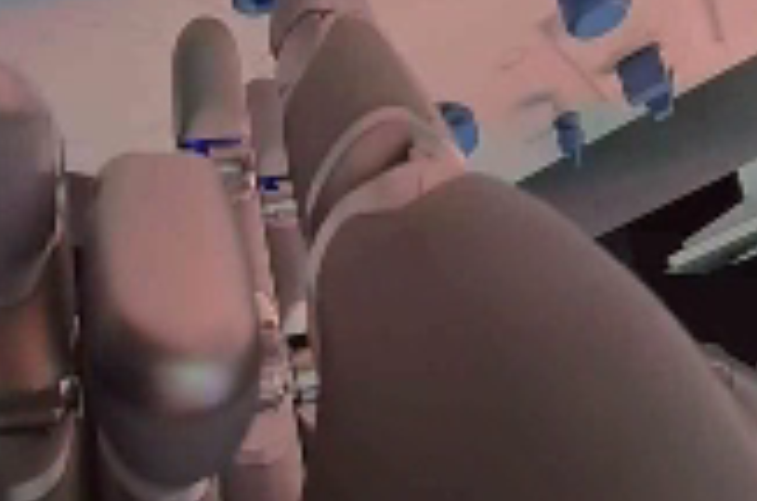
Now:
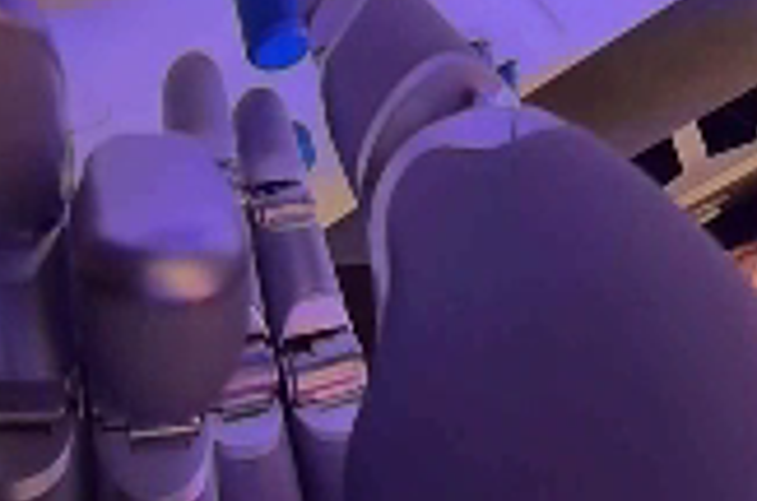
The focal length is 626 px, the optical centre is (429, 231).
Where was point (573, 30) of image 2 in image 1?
[729, 40]
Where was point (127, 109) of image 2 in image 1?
hidden
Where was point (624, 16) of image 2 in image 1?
out of view
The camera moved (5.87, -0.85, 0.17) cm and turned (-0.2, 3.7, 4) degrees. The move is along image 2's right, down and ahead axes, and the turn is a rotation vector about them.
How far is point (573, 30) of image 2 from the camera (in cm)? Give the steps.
Match in image 1: (729, 40)
Lens distortion: too large to triangulate
Depth ~ 31.8 cm
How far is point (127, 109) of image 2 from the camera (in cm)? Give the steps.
Match in image 1: hidden, so can't triangulate
Depth ~ 21.8 cm
